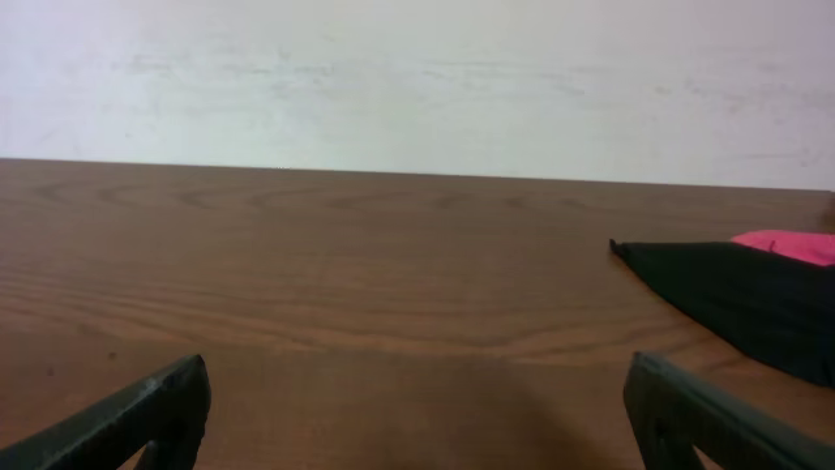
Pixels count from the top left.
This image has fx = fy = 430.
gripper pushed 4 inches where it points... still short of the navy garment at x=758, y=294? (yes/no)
Yes.
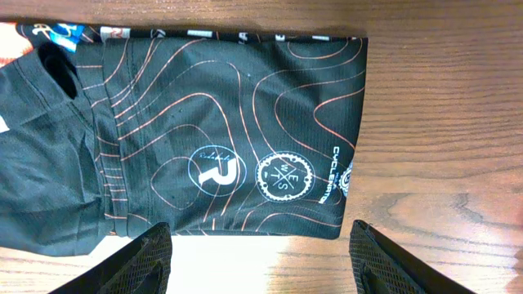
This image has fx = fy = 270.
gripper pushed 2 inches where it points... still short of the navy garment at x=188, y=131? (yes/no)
Yes.
